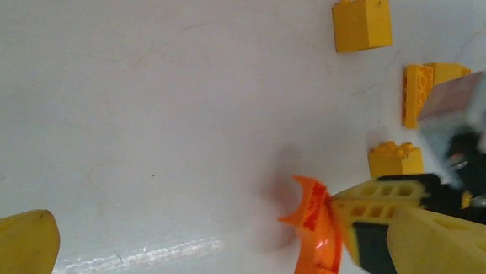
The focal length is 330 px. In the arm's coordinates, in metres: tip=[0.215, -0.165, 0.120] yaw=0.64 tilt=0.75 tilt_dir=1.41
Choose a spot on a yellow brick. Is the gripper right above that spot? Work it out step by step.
Yellow brick: at (361, 19)
Spot straight below the gripper: (116, 175)
Error right in the image: about 0.181 m
Error up in the image: about 0.106 m
Image right, in the arm's axes = (cos(yaw), sin(yaw)) = (cos(0.64), sin(0.64)) = (0.802, 0.597)
Image up, in the arm's axes = (-sin(yaw), cos(yaw)) = (-0.597, 0.802)
Move = error right * image right + error up * image up = 0.181 * (0.802, 0.597) + 0.106 * (-0.597, 0.802) = (0.082, 0.193) m
New position = tip + move = (0.215, -0.165) + (0.082, 0.193) = (0.297, 0.028) m
Length of the move = sqrt(0.082^2 + 0.193^2) = 0.210 m
Lined up (within 0.02 m)? 0.210 >= 0.02, so no
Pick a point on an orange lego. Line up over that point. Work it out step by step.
Orange lego: at (419, 76)
Spot straight below the gripper: (116, 175)
Error right in the image: about 0.293 m
Error up in the image: about 0.069 m
Image right, in the arm's axes = (cos(yaw), sin(yaw)) = (cos(0.64), sin(0.64)) = (0.802, 0.597)
Image up, in the arm's axes = (-sin(yaw), cos(yaw)) = (-0.597, 0.802)
Move = error right * image right + error up * image up = 0.293 * (0.802, 0.597) + 0.069 * (-0.597, 0.802) = (0.194, 0.230) m
New position = tip + move = (0.215, -0.165) + (0.194, 0.230) = (0.409, 0.065) m
Length of the move = sqrt(0.194^2 + 0.230^2) = 0.301 m
Lined up before moving (within 0.02 m)? 0.301 >= 0.02, so no
